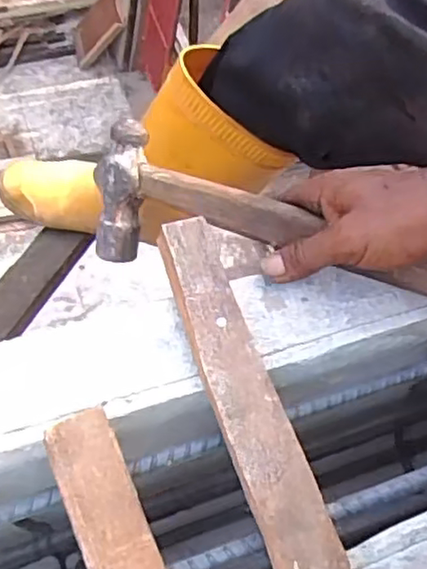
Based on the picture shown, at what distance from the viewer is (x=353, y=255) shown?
37.5cm

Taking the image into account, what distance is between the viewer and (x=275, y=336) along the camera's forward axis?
1.297 ft

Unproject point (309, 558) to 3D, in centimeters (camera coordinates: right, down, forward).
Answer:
(4.7, 13.2, 31.7)

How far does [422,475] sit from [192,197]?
0.22 meters

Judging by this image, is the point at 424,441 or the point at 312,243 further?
the point at 424,441

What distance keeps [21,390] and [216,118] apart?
0.34 m

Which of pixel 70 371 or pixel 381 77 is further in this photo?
pixel 381 77

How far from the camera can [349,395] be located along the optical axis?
0.40m

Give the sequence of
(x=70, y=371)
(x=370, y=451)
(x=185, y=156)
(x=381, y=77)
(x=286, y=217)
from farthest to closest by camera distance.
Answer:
(x=185, y=156) > (x=370, y=451) > (x=381, y=77) > (x=286, y=217) > (x=70, y=371)

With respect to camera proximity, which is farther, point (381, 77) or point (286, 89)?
point (286, 89)

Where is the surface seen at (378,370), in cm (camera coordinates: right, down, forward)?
(11.2, 5.8, 44.3)

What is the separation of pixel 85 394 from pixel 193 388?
62mm

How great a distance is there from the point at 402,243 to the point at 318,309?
7.1 cm

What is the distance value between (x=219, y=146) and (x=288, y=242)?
245mm

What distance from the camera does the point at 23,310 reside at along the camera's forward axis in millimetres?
819

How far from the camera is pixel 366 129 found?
0.51 meters

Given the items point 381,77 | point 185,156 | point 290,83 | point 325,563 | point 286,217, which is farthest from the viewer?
point 185,156

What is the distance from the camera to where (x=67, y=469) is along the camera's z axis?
318 millimetres

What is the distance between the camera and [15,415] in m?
0.36

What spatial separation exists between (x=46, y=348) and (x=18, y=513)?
0.09 metres

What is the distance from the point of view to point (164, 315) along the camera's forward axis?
0.40 metres

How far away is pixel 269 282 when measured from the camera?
1.353ft

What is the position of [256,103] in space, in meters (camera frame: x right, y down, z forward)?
(0.036, -0.153, 0.546)
